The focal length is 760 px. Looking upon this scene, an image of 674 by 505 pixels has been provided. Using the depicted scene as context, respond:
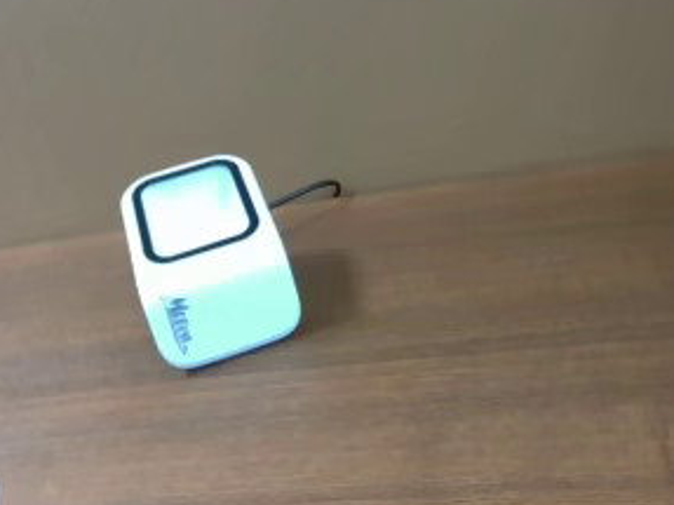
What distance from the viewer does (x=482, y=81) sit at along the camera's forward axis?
58.6cm

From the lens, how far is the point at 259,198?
49.0cm

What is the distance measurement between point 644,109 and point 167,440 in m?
0.427

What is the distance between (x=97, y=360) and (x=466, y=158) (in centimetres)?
32.2

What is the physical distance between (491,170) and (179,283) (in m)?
0.294

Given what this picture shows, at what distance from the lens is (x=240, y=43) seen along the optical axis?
1.948 ft

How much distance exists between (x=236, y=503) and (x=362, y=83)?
0.351 m

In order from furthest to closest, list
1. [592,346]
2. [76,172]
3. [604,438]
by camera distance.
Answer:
[76,172], [592,346], [604,438]

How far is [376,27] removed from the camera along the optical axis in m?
0.574

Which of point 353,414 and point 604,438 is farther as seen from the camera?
point 353,414

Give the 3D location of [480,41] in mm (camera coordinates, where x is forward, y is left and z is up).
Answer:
(570, -110, 161)

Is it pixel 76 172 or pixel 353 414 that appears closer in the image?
pixel 353 414

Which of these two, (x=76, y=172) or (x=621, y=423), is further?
(x=76, y=172)

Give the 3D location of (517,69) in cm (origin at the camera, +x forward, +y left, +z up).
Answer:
(57.8, -14.0, 14.2)

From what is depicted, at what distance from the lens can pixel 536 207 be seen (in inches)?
22.01

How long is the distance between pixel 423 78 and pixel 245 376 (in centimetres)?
27.9

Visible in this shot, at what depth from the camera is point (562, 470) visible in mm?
337

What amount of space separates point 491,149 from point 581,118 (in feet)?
0.242

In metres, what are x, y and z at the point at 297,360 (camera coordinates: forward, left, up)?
(0.456, 0.023, -0.063)

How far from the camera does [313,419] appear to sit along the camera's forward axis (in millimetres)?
405

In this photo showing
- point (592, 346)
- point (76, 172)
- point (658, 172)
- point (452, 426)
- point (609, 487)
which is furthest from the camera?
point (76, 172)

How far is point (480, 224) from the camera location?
0.556 metres

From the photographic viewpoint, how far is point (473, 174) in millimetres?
627
